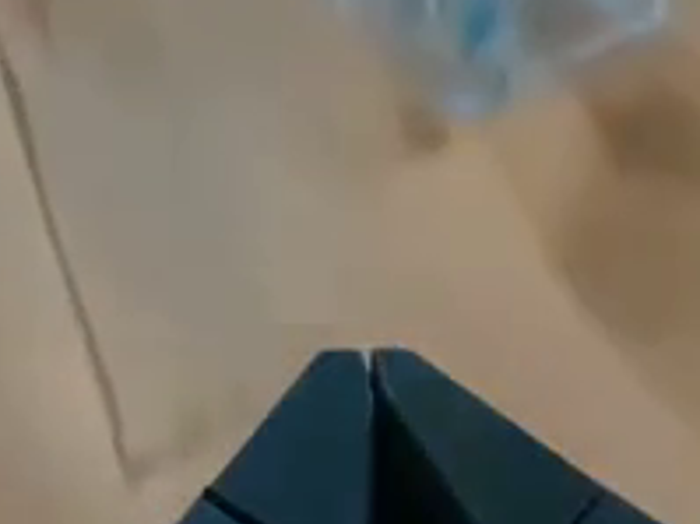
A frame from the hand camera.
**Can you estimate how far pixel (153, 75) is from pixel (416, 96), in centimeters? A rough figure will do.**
Close to 7 cm.

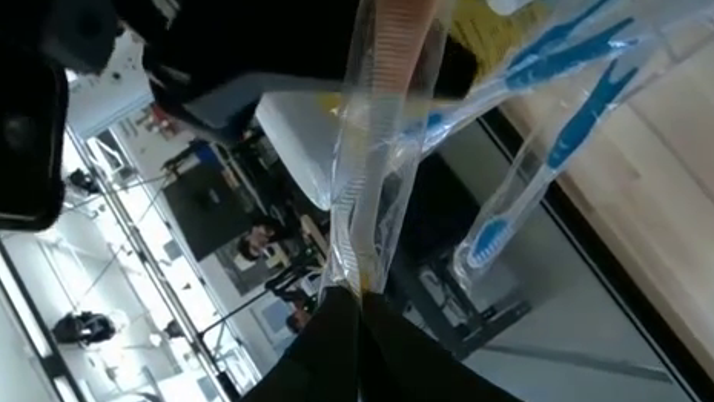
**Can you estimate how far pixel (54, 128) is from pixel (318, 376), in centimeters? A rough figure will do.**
Close to 9 cm.

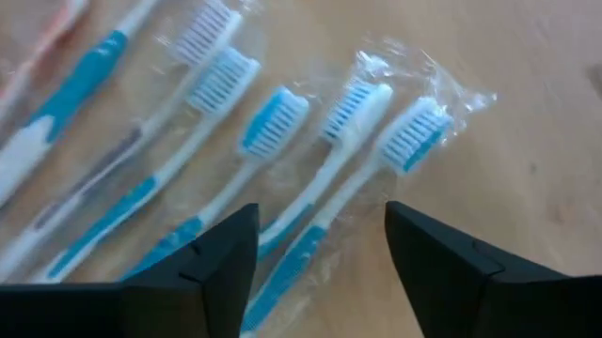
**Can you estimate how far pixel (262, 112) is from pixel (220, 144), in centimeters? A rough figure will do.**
Close to 2 cm.

